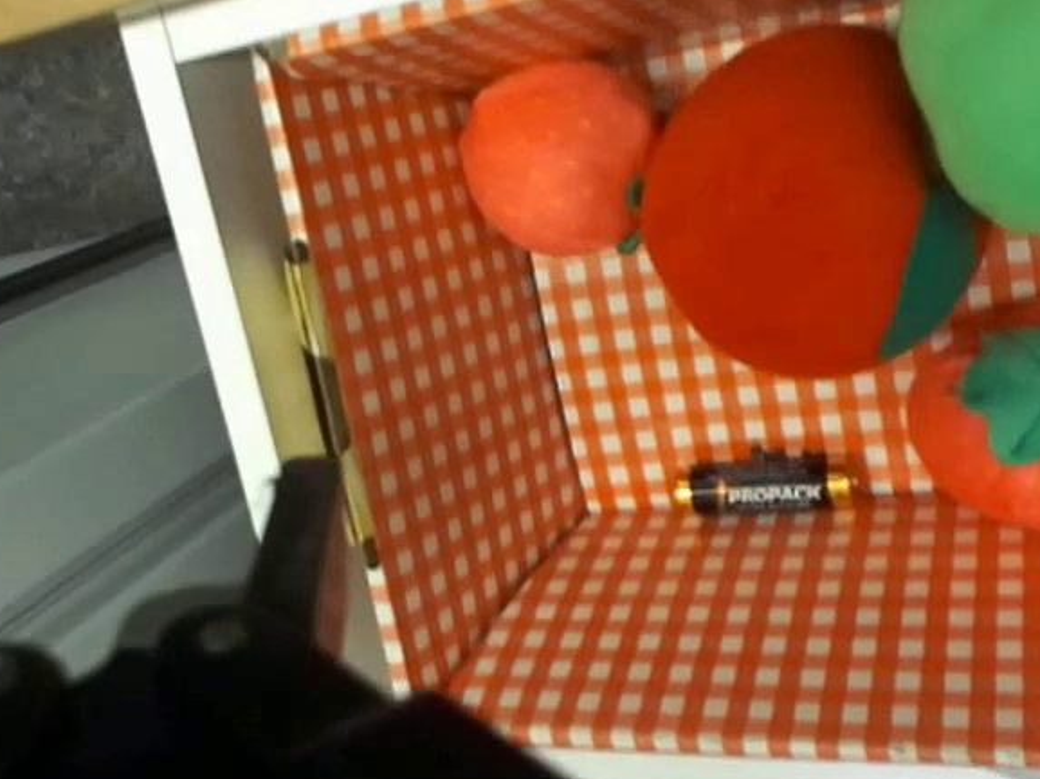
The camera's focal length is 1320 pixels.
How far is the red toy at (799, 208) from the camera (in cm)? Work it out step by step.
Physical span ~ 7.7 cm
Opposite edges: (728, 63), (877, 365)
Span in pixels = sqrt((877 - 728)**2 + (365 - 63)**2) = 337 px
Depth = focal length * physical span / span in pixels = 1320 * 7.7 / 337 = 30.2 cm
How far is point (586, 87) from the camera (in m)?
0.336
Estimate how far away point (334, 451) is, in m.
0.351
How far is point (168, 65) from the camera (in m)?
0.329
